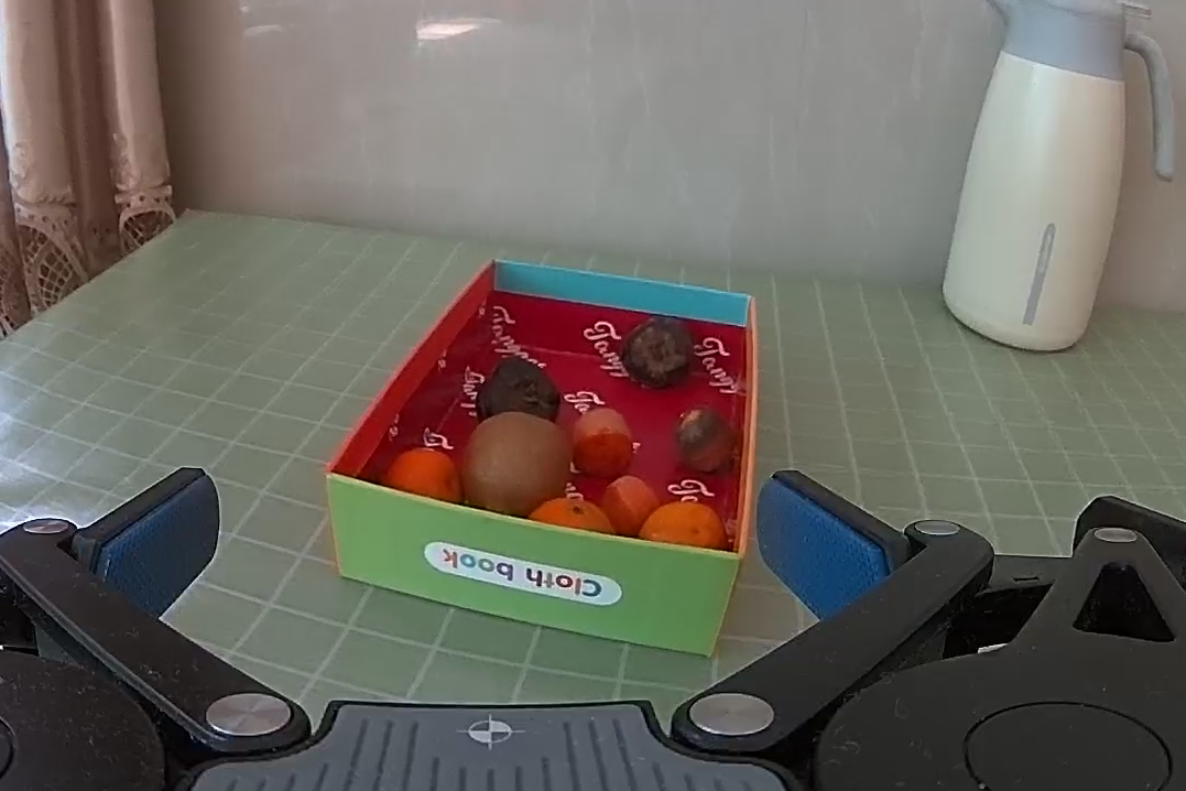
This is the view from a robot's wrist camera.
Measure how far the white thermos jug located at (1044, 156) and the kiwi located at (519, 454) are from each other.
0.420 meters
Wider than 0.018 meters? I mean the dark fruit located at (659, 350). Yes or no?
yes
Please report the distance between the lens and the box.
0.289 meters
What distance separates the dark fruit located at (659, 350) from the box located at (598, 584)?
0.203 meters
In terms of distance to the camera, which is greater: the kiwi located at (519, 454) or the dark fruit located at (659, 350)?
the dark fruit
